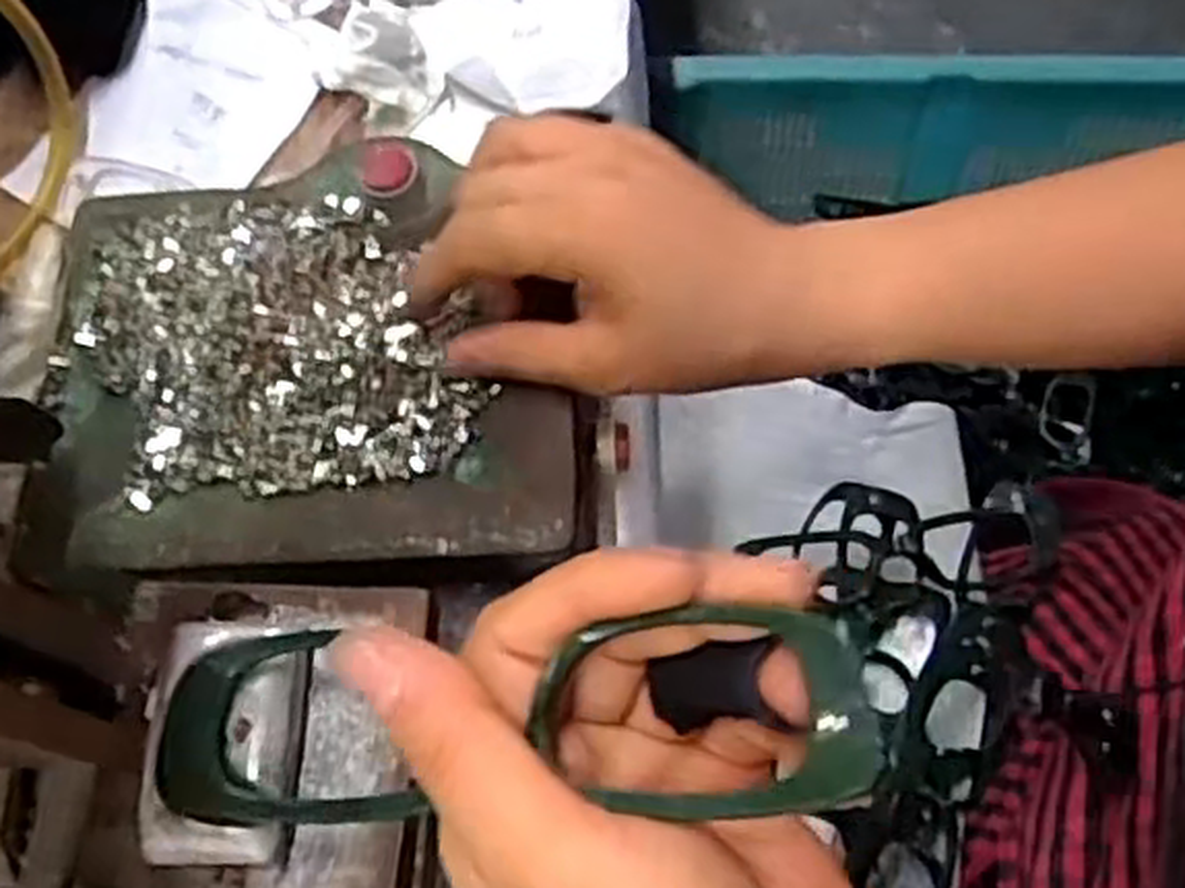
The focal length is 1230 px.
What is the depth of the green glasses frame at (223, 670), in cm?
24.5
